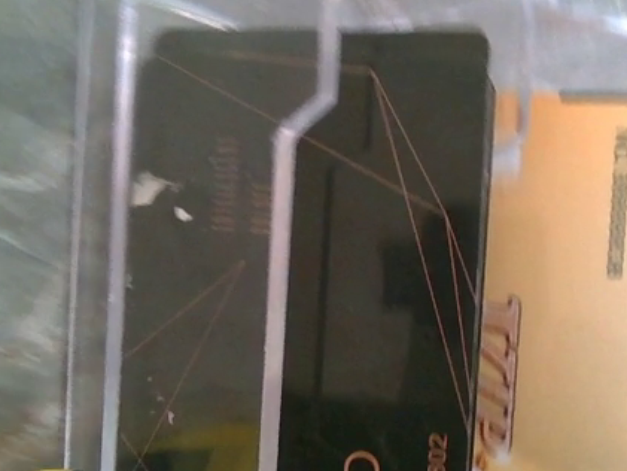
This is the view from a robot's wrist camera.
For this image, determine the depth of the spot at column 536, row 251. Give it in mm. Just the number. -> 107
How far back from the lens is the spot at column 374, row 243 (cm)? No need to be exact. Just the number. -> 9
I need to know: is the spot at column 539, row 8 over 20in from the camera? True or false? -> false
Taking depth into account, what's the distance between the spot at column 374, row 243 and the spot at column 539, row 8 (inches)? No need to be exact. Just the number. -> 5
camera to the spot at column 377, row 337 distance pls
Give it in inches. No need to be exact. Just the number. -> 3
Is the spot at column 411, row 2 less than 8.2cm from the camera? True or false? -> false
